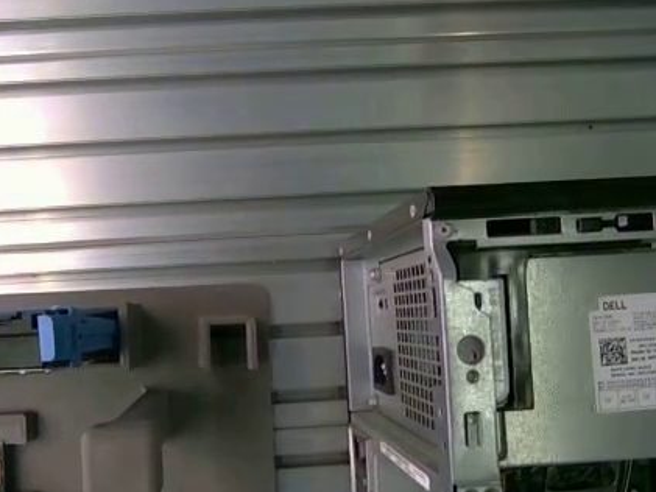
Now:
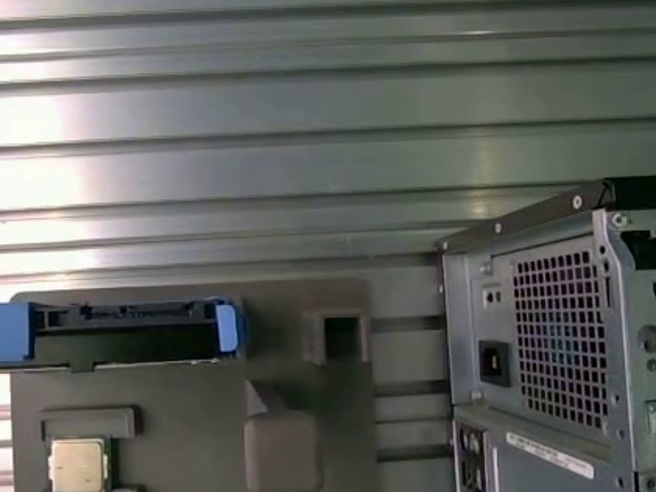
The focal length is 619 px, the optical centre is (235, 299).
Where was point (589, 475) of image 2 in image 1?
[427, 487]
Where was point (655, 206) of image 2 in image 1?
[481, 215]
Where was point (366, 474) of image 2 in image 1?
[264, 480]
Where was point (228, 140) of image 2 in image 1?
[127, 146]
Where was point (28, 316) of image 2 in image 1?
out of view
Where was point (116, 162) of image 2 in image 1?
[15, 168]
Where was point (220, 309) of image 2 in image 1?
[43, 319]
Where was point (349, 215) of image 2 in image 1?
[249, 221]
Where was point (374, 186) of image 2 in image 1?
[274, 191]
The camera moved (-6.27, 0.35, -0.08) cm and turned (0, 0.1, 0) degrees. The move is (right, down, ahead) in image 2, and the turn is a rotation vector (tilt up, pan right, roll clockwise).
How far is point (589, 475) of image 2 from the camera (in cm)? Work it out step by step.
In image 1: (427, 487)
Lens distortion: small
Corrected for the turn = (427, 487) rotated by (0, -0.1, 0) degrees = (426, 487)
Disparity in x = 426 - 589 = -163 px
Pixels from centre = 426 - 235 = 191 px
Depth = (focal length × move right - pixels from centre × move ahead) / disparity = (619 × (-6.27) - 191 × (-0.08)) / (-163) = (-3881.13 - (-15.28)) / (-163) = -3865.85 / (-163) = 23.7 cm
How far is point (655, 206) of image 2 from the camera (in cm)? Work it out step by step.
In image 1: (481, 215)
Lens distortion: small
Corrected for the turn = (481, 215) rotated by (0, -0.1, 0) degrees = (480, 215)
Disparity in x = 480 - 655 = -175 px
Pixels from centre = 480 - 235 = 245 px
Depth = (focal length × move right - pixels from centre × move ahead) / disparity = (619 × (-6.27) - 245 × (-0.08)) / (-175) = (-3881.13 - (-19.6)) / (-175) = -3861.53 / (-175) = 22.1 cm
